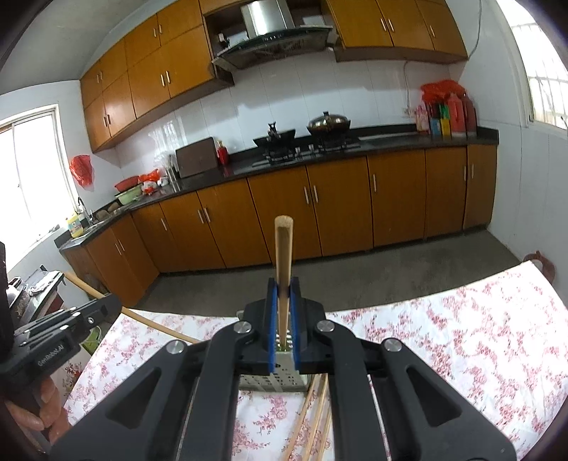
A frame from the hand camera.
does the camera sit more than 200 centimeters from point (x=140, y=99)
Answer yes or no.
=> no
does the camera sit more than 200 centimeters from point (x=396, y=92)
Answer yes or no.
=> no
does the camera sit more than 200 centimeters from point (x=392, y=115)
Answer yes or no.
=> no
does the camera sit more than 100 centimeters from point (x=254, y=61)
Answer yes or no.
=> yes
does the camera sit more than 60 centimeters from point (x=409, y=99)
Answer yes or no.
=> yes
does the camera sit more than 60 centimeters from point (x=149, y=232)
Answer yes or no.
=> yes
